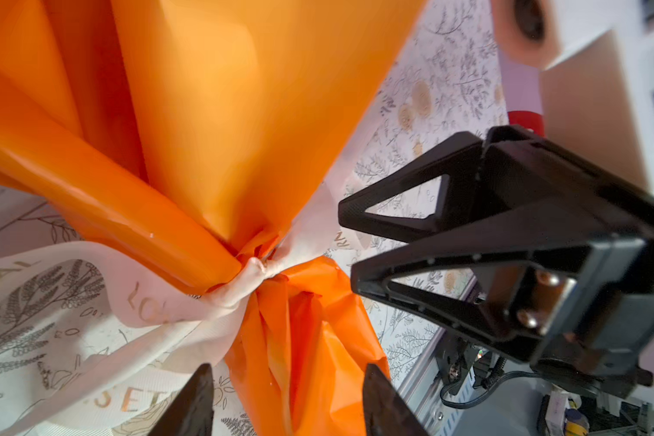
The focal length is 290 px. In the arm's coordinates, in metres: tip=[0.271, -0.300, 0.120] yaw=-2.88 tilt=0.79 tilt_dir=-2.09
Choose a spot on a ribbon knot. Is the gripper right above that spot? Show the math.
Ribbon knot: pixel (259, 268)
Where the gripper would land: (218, 334)
Offset right in the image ≈ 0.015 m
Offset up in the image ≈ 0.029 m
Image right, in the arm's axes = (cos(yaw), sin(yaw)) = (cos(-2.88), sin(-2.88)) = (-0.966, -0.259)
Image up, in the arm's axes = (-sin(yaw), cos(yaw)) = (0.259, -0.966)
Move = offset right * image right + offset up * image up = 0.015 * (-0.966, -0.259) + 0.029 * (0.259, -0.966) = (-0.007, -0.032) m
Target = tip + move = (0.271, -0.300) + (-0.007, -0.032) = (0.264, -0.332) m
Distance to move = sqrt((-0.007)^2 + (-0.032)^2) = 0.033 m
Lined up (within 0.02 m)? 0.033 >= 0.02, so no
